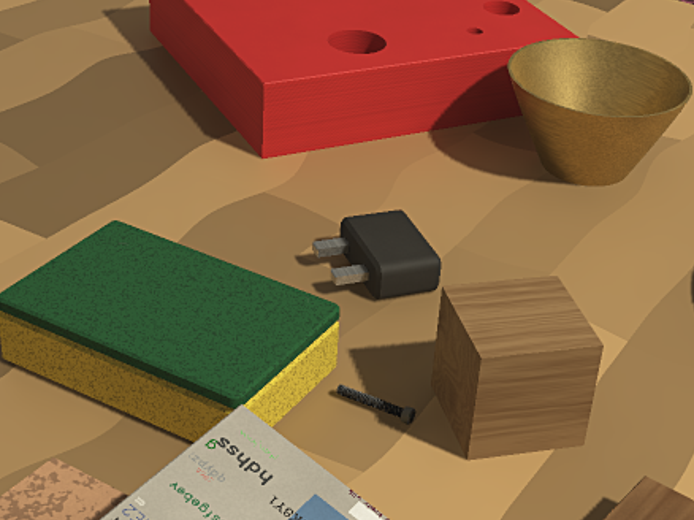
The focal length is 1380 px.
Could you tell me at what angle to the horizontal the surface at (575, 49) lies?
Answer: 68 deg.
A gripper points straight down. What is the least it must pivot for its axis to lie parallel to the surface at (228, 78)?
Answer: 0 deg.
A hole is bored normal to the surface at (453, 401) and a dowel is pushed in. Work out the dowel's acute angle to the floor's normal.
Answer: 90 deg.
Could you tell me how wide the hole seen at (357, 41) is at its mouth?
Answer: 29 mm.
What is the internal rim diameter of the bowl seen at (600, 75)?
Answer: 85 mm.
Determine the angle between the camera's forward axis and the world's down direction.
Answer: 58 deg.
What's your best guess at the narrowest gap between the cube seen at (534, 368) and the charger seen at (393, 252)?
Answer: 56 mm.
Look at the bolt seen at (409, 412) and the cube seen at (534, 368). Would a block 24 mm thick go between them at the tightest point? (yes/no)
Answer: No.
